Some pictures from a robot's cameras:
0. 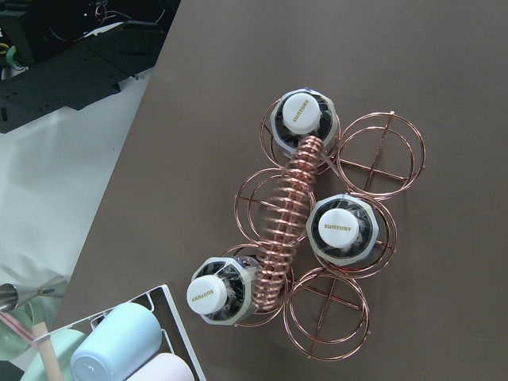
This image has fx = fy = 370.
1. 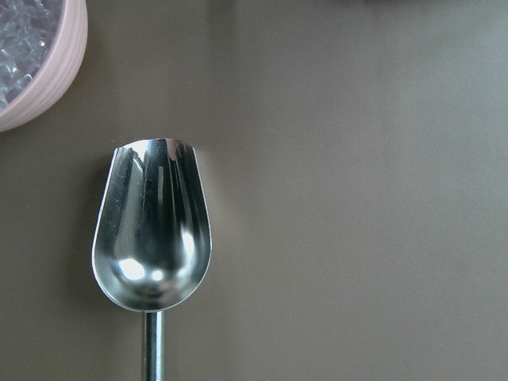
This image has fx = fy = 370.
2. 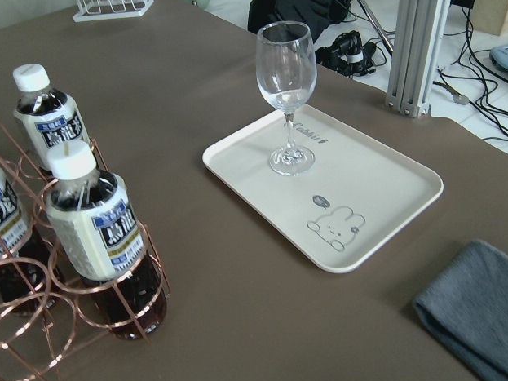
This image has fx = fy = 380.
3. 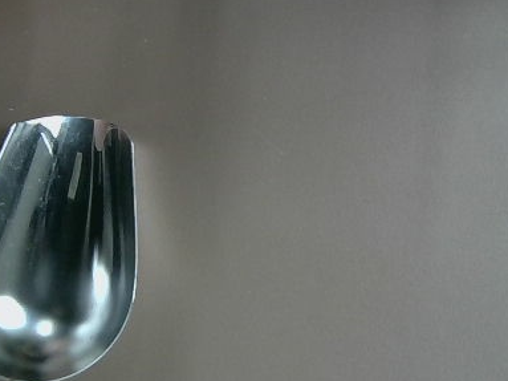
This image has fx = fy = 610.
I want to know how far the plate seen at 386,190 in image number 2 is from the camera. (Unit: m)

0.515m

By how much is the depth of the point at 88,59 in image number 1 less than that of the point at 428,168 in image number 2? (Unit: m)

0.193m

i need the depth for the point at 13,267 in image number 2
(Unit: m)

0.383m

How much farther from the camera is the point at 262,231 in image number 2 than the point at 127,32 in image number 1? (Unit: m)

0.150m

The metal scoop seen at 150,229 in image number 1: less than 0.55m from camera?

Yes

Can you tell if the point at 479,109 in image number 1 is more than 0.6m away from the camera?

No

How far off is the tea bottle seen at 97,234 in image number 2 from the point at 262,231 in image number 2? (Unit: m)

0.235m

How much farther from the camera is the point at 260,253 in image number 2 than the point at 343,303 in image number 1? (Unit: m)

0.131m

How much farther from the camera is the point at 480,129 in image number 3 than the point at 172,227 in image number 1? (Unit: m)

0.048m

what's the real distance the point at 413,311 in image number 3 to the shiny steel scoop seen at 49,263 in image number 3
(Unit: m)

0.212m

